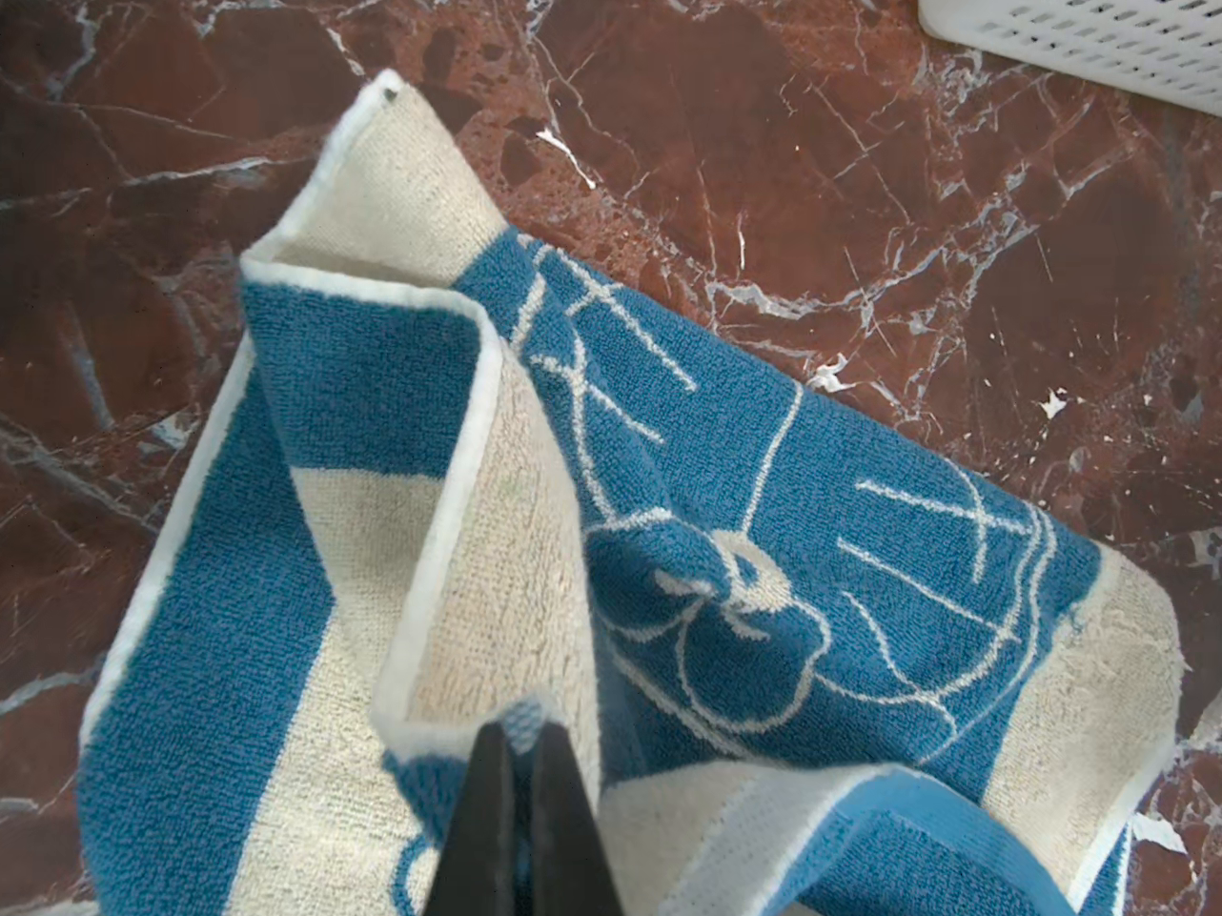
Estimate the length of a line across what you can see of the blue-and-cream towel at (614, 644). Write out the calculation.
Physical size ≈ 33.9 cm
Edge pixels: (178, 493), (1126, 821)
Size in pixels = sqrt((1126 - 178)^2 + (821 - 493)^2) = 1003 px
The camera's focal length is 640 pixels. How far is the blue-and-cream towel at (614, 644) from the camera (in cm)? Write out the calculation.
Depth = focal length * physical size / size in pixels = 640 * 33.9 / 1003 = 21.6 cm
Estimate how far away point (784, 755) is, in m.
0.21
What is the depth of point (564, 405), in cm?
20.0
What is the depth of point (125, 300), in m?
0.19
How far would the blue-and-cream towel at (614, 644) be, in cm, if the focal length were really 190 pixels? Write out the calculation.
Depth = focal length * physical size / size in pixels = 190 * 33.9 / 1003 = 6.4 cm
